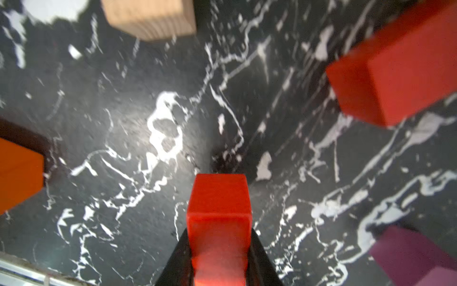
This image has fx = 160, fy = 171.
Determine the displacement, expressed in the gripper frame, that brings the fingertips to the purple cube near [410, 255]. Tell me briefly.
Approximately 0.122 m right, 0.022 m down and 0.004 m forward.

